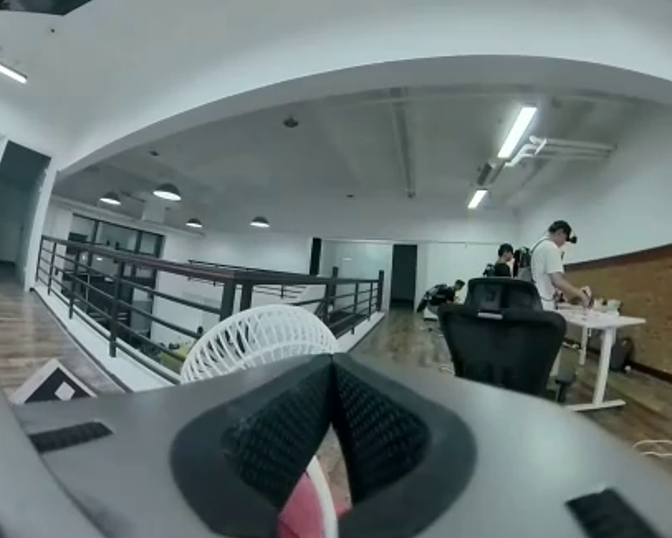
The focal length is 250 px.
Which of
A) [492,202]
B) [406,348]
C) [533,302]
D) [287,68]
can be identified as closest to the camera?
[533,302]

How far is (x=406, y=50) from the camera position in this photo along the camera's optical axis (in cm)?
93.6

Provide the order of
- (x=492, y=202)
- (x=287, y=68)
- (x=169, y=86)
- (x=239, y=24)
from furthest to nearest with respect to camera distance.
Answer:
1. (x=492, y=202)
2. (x=169, y=86)
3. (x=239, y=24)
4. (x=287, y=68)

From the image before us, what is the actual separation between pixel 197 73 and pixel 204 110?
17.60 inches

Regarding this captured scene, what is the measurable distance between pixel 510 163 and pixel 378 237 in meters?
3.10

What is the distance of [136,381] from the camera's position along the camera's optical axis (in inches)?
58.69

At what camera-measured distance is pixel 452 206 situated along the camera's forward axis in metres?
5.10

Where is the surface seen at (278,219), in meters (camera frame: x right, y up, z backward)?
(-1.375, 1.170, -5.768)

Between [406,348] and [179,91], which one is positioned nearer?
[179,91]

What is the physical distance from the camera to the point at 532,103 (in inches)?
70.12

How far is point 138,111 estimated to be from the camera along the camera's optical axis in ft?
5.70

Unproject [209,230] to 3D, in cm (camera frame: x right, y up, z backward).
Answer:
(-330.8, 91.6, -600.0)

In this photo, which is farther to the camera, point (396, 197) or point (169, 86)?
point (396, 197)

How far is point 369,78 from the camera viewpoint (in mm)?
1095

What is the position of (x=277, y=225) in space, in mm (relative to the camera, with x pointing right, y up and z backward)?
(-1409, 1008, -5767)

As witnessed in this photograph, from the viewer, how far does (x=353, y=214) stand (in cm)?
555.4

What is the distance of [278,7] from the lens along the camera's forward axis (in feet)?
4.04

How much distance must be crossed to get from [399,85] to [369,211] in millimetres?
4403

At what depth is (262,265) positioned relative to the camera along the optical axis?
562.1 cm

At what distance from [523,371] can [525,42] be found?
1.51 m

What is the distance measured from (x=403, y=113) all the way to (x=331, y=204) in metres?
2.98

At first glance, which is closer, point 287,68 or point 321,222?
point 287,68

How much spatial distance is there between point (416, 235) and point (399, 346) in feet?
8.54
